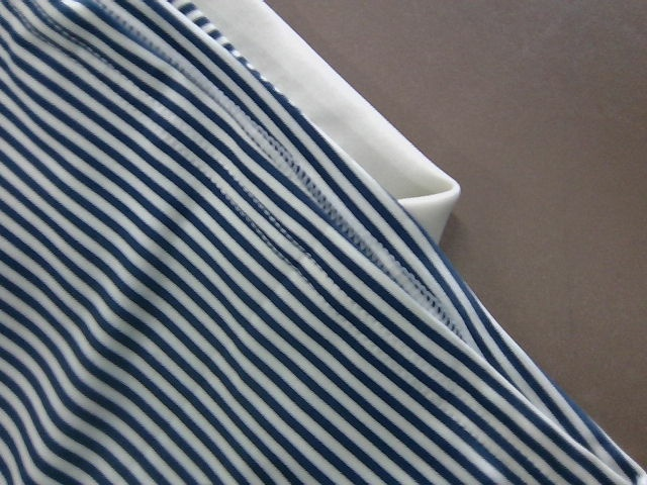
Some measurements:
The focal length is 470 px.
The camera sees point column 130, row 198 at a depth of 15.5 centimetres.
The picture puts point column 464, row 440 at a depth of 14.7 centimetres.
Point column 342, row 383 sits 14.8 centimetres from the camera.
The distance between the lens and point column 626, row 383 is 15.3 centimetres.
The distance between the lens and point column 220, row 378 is 15.2 centimetres.
